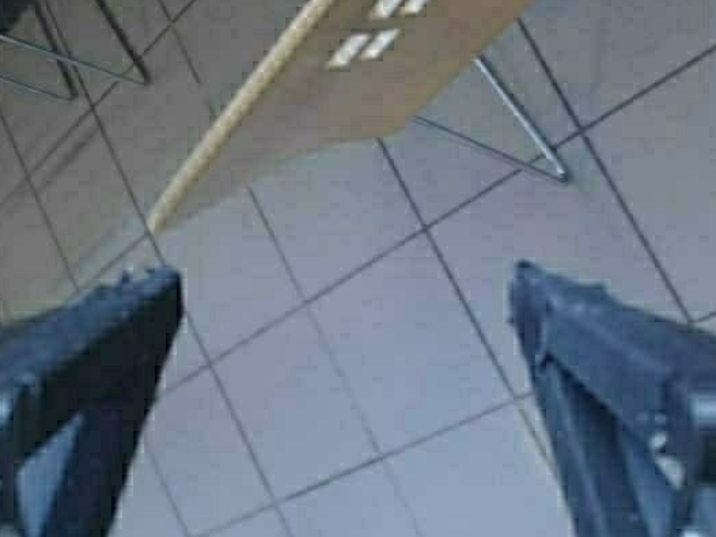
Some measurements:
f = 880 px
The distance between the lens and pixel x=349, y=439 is 1.48m.
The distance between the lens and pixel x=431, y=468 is 1.40m.
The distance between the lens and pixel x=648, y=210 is 1.12m.
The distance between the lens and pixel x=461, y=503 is 1.37m.
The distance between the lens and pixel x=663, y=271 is 1.12m.
